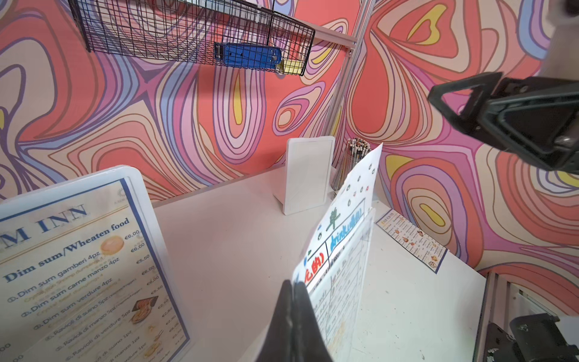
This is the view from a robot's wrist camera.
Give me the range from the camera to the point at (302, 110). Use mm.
797
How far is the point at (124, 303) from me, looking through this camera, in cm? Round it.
23
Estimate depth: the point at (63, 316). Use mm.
183
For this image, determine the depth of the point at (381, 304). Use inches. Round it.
19
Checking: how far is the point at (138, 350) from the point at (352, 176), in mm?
328
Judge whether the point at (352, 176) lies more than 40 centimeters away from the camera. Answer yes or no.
no
